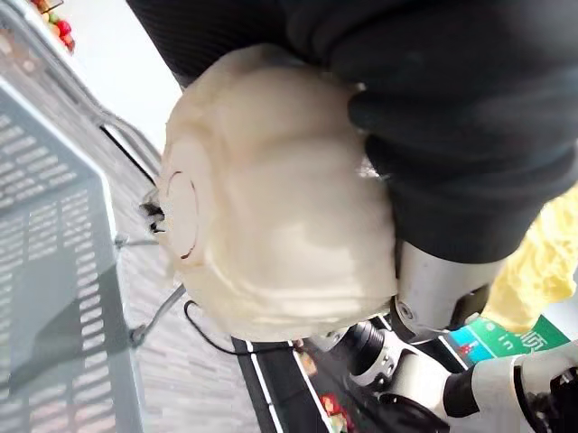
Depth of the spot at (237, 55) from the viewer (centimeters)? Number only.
6.7
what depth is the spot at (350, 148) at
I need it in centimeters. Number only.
6.7
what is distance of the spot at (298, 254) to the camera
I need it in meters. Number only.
0.073
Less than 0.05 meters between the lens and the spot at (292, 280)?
No
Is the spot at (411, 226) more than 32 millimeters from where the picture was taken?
Yes
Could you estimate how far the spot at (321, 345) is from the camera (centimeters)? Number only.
26.7
